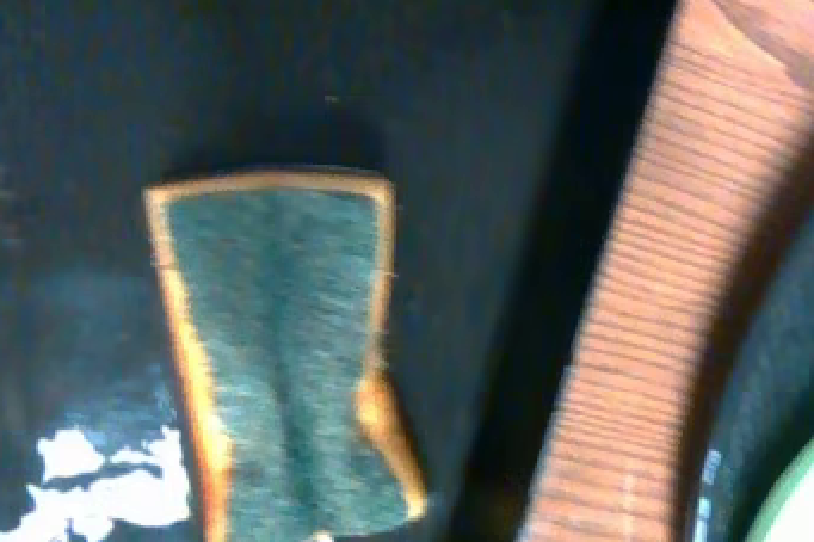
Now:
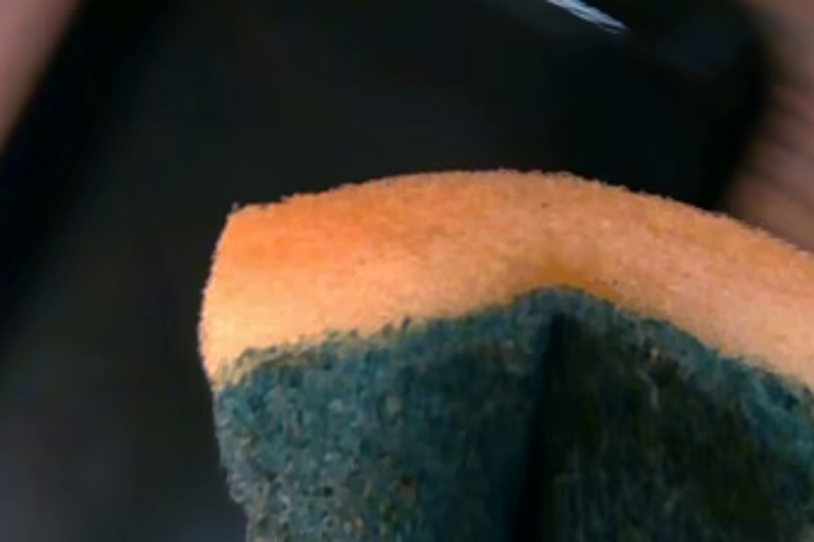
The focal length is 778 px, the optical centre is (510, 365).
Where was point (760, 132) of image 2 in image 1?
out of view
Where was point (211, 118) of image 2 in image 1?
out of view
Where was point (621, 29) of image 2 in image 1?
out of view
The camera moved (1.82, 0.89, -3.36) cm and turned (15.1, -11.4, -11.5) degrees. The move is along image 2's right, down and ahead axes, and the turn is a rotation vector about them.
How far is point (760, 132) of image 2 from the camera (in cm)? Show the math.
Same point in image 1: out of view, so can't triangulate
Estimated depth ≈ 25.1 cm
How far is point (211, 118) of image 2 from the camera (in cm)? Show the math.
Same point in image 1: out of view, so can't triangulate
Estimated depth ≈ 23.7 cm
